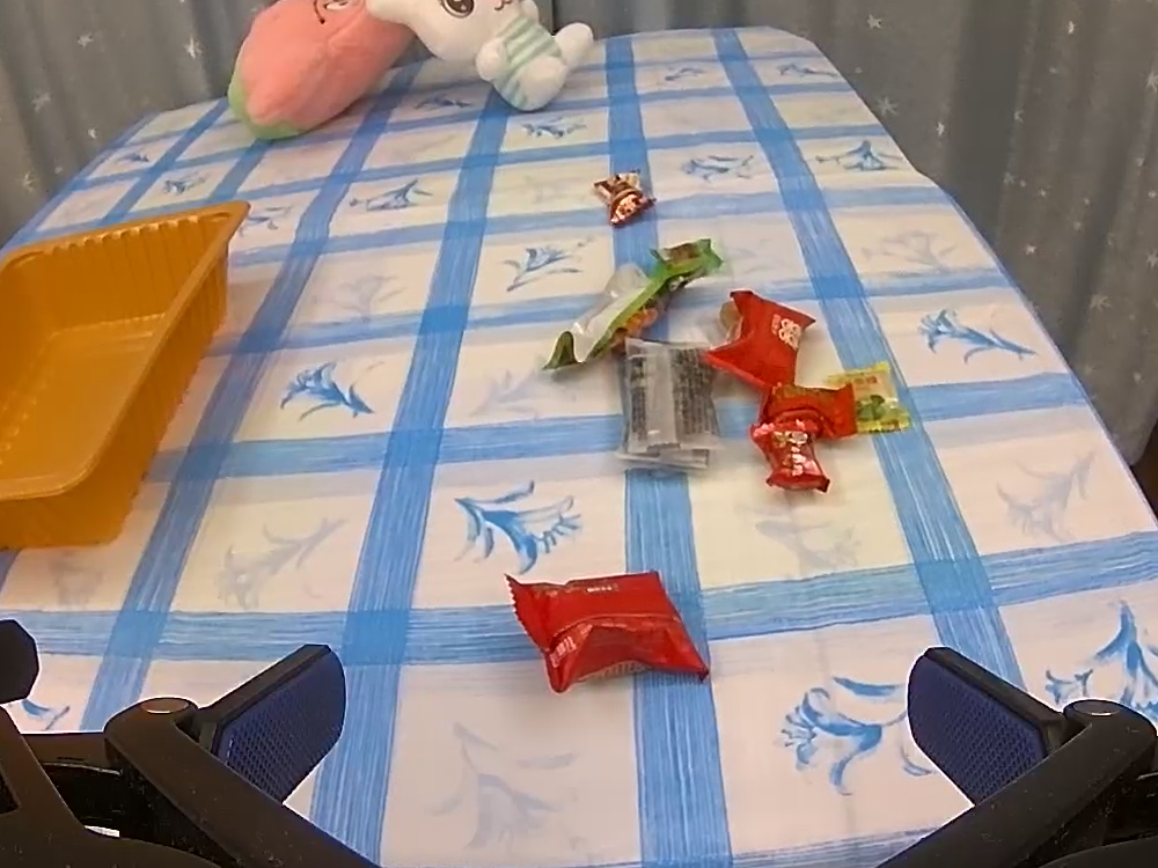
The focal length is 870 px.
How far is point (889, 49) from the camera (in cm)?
95.6
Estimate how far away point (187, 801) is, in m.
0.068
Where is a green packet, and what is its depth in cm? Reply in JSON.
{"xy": [631, 295], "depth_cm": 46.0}
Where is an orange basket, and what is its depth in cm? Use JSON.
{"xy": [21, 436], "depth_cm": 45.6}
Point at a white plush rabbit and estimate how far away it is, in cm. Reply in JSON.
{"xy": [464, 14], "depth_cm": 66.4}
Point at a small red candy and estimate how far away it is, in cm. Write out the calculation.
Location: (606, 625)
Opposite edges: (528, 635), (679, 618)
Size in the image = sqrt((679 - 528)^2 + (635 - 618)^2) = 152 px
True size ≈ 5.4 cm
Distance = focal length * true size / size in the image = 870 * 5.4 / 152 = 30.9 cm
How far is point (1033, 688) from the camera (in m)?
0.290
